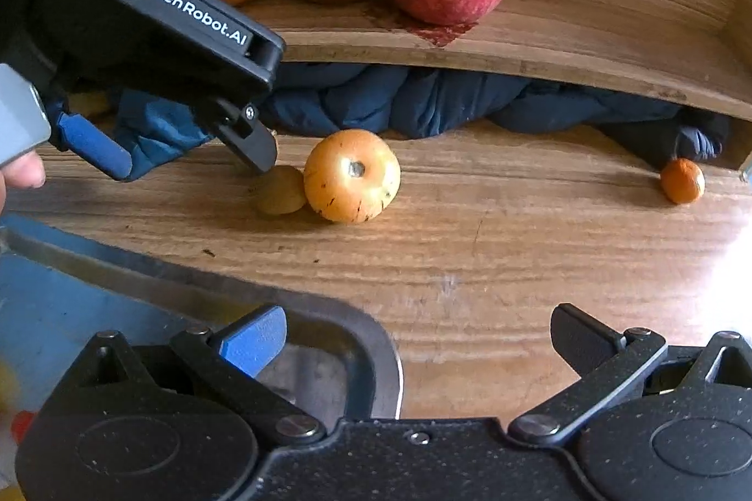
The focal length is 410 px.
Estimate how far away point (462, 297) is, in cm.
19.7
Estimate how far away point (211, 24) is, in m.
0.098
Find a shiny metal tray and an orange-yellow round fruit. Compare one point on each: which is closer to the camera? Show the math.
Shiny metal tray: pixel (341, 378), depth ≈ 16.5 cm
Orange-yellow round fruit: pixel (350, 173), depth ≈ 19.2 cm
Comparison: 16.5 < 19.2
Answer: shiny metal tray
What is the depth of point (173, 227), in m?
0.205
